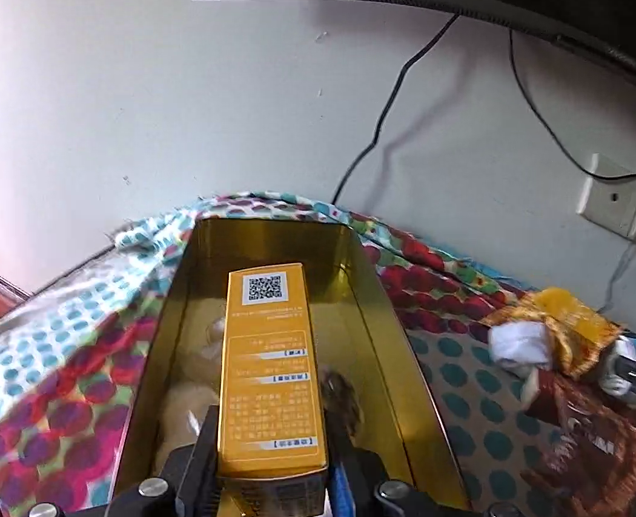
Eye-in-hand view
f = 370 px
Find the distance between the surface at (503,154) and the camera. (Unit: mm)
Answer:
415 mm
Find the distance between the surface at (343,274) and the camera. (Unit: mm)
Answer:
386 mm
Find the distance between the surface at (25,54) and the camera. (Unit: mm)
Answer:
609 mm
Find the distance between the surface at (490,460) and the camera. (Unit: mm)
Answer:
210 mm
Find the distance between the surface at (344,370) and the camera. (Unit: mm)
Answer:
267 mm
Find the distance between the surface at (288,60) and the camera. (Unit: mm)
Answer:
462 mm
